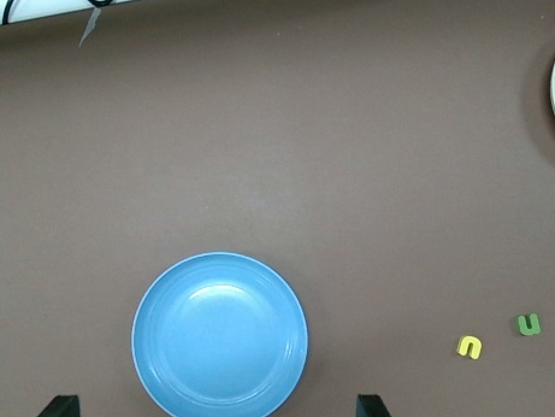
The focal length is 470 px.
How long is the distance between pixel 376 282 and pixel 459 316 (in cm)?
10.5

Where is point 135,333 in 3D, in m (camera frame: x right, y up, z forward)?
(-0.160, -0.140, 0.510)

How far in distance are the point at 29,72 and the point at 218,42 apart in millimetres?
237

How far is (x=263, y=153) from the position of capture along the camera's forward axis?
56.6 cm

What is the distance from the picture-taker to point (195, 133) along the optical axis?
22.22 inches

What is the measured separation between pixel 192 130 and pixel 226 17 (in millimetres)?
149

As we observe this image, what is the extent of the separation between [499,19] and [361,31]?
6.73 inches

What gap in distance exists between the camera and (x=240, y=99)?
0.572 meters

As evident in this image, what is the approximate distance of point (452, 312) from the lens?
0.554 m

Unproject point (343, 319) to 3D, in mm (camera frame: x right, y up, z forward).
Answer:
(77, -131, 547)

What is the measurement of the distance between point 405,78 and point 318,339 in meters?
0.331

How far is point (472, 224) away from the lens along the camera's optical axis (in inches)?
22.38

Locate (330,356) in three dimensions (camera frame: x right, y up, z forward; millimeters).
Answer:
(61, -172, 541)

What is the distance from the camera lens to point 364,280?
554 mm

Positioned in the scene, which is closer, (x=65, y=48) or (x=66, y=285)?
(x=66, y=285)

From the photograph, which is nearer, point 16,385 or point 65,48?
point 16,385

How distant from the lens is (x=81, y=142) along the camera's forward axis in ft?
1.823

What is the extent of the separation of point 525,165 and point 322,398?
0.369 meters

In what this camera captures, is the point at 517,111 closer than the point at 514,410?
No

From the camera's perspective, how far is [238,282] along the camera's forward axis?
0.539m

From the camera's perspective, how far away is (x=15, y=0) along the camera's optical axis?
22.22 inches
